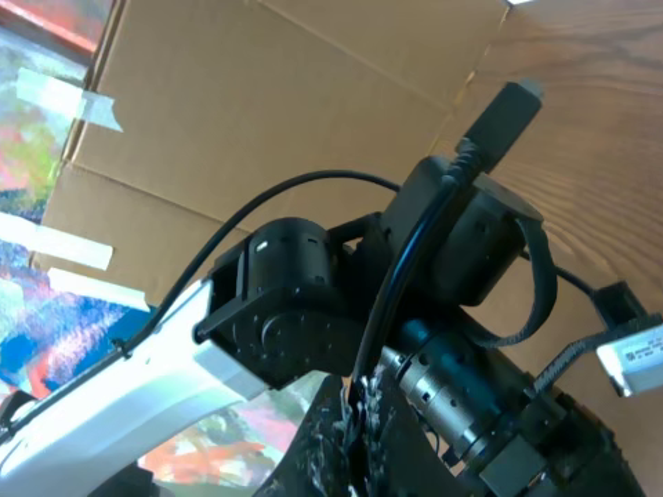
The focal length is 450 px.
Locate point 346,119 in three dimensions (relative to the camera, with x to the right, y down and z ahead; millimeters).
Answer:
(28, -240, 833)

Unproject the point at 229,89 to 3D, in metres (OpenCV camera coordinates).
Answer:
(-0.175, -0.276, 0.780)

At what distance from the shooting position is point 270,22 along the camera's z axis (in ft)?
2.47

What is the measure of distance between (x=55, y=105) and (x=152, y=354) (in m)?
0.69

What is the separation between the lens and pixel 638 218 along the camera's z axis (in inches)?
17.07

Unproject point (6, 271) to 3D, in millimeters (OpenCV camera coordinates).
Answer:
(-585, 41, 823)

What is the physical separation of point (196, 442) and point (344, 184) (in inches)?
27.84

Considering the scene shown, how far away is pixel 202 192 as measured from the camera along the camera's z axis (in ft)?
2.74

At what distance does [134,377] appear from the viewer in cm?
22.4

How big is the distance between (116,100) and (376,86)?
1.473ft

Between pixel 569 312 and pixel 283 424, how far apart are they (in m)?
0.82

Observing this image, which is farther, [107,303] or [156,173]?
[107,303]

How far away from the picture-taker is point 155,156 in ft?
2.62

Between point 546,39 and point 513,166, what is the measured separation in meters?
0.22

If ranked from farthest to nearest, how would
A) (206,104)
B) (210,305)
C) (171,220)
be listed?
(171,220)
(206,104)
(210,305)

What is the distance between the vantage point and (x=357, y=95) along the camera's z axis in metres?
0.82

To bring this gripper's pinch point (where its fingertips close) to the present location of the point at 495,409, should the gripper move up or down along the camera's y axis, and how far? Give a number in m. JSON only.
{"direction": "down", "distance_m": 0.043}

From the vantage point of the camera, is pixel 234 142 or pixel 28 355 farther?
pixel 28 355

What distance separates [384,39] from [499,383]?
724 millimetres

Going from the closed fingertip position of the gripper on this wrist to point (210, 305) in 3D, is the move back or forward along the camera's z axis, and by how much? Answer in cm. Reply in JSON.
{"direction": "forward", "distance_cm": 13.3}

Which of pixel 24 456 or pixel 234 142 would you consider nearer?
pixel 24 456

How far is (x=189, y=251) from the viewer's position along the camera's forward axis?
87.2 centimetres

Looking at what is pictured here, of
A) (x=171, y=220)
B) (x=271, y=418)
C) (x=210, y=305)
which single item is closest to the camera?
(x=210, y=305)

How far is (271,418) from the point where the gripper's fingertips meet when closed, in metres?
1.07

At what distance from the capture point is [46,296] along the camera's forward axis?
2.801 ft

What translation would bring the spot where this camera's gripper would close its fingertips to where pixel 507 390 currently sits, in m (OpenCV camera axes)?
(0.084, 0.036, 0.123)

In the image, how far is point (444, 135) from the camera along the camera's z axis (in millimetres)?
860
